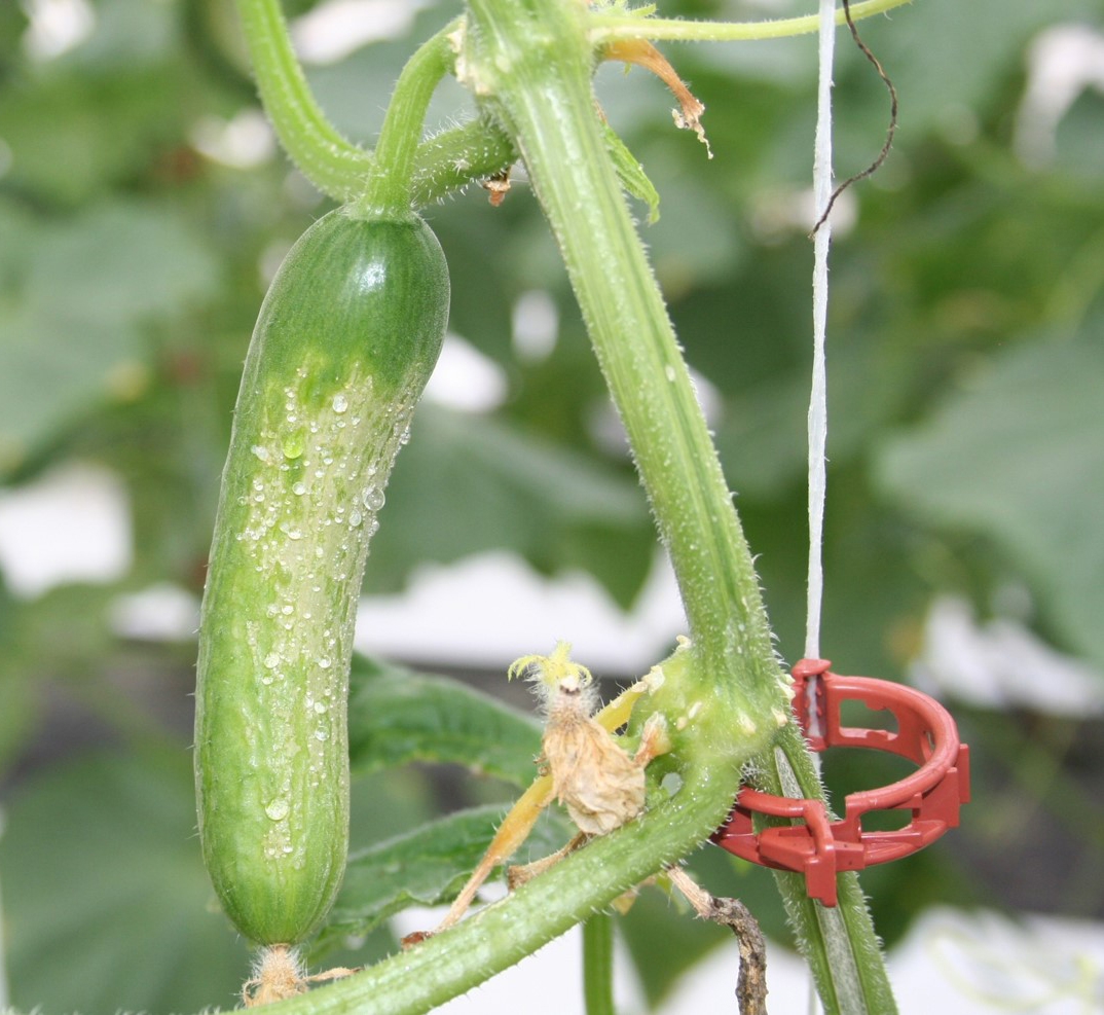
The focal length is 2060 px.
(1) Between the green cucumber at (304, 556) and the red plastic trellis clip at (906, 794), what's the distance in millimetres?
Solution: 85 millimetres.
(2) Would the red plastic trellis clip go between two walls 70 millimetres apart? (yes/no)
Solution: Yes.
(3) Length of the cucumber stem attachment at (405, 129) (longest side) in millimetres?
Solution: 27 millimetres.
(4) How wide does the hand have to open to take the green cucumber in millimetres?
Solution: 19 millimetres.
(5) How long would the green cucumber be if I held it up to a ruler in millimetres?
Solution: 96 millimetres.
